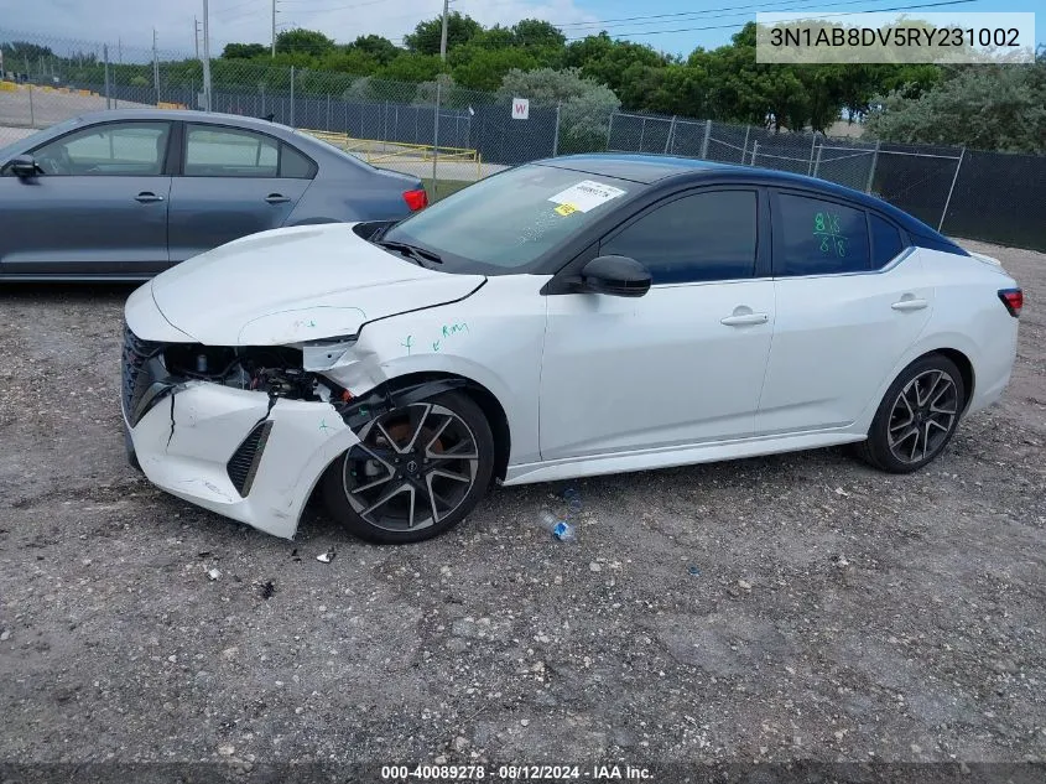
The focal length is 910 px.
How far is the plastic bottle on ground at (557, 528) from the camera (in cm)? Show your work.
Opposite edges: (541, 521), (574, 536)
True size: about 16.0 cm
Apparent size = sqrt((574 - 541)^2 + (536 - 521)^2) = 36 px
Depth = focal length * true size / apparent size = 910 * 16.0 / 36 = 404.4 cm
